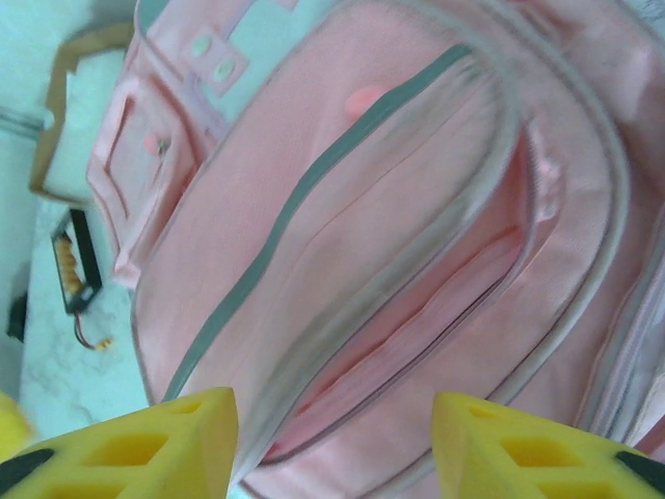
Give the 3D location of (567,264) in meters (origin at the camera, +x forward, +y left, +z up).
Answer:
(0.156, -0.090, -0.004)

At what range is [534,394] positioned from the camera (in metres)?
0.173

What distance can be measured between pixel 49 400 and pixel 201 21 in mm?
581

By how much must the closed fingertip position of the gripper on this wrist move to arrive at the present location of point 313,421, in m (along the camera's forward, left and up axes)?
(0.089, 0.009, -0.039)

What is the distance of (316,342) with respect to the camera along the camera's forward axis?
124 mm

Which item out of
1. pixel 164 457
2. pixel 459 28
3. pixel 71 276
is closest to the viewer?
pixel 164 457

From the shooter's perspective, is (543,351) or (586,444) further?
(543,351)

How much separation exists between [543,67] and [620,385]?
0.142m

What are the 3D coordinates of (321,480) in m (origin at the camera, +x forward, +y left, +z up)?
(0.186, 0.005, -0.104)

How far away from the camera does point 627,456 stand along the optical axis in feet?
0.205

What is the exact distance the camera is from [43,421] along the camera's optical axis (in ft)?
1.923

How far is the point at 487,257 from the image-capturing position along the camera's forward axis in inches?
6.47

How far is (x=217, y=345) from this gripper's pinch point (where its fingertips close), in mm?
85

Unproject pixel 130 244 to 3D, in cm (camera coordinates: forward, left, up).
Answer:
(26.1, 12.9, 0.5)

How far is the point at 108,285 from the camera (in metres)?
0.520

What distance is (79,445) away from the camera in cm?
6.5

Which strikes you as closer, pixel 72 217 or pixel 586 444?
pixel 586 444

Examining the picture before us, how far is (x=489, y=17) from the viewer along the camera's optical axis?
0.198 meters

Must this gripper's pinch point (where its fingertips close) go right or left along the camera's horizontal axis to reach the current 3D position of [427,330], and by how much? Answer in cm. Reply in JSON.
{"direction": "right", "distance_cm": 3.9}

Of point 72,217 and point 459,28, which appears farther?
point 72,217

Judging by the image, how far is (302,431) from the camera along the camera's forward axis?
18.5 cm

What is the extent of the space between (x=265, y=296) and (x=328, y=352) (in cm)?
3.8

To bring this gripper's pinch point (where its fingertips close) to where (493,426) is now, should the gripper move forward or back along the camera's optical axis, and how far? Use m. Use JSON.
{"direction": "back", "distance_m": 0.021}

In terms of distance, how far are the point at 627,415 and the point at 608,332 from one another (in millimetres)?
32

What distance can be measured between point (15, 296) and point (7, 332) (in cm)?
6.9

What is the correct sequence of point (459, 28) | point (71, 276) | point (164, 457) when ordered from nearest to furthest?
point (164, 457)
point (459, 28)
point (71, 276)

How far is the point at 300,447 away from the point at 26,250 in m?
0.789
